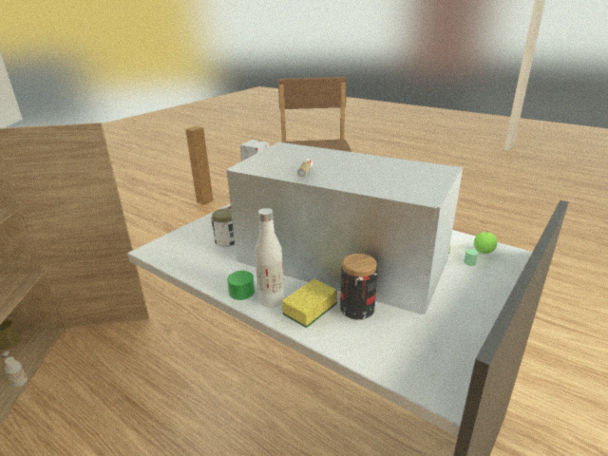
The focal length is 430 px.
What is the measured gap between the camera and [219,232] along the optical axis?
1198 millimetres

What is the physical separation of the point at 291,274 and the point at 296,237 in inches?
4.39

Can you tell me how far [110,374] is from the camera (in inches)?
65.64

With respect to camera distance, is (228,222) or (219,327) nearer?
(228,222)

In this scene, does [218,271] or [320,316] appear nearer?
[320,316]

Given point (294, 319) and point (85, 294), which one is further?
point (85, 294)

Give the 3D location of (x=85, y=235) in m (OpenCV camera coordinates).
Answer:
(-0.875, 0.029, 1.715)

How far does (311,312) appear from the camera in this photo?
90.9cm

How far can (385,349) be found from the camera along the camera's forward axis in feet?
2.810

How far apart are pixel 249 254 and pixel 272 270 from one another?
204mm

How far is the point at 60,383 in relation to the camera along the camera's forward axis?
1635mm

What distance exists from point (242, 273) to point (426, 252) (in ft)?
1.410

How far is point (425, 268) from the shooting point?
89.3cm

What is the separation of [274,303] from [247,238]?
20.6 cm

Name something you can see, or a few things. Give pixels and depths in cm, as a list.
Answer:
- sponge (310, 302): 92.9 cm
- bottle (269, 262): 92.2 cm
- jar (358, 286): 88.6 cm

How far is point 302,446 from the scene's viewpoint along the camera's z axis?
1381 millimetres

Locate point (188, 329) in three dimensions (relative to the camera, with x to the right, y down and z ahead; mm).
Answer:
(-511, 448, 1890)

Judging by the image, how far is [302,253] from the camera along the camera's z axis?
3.388ft
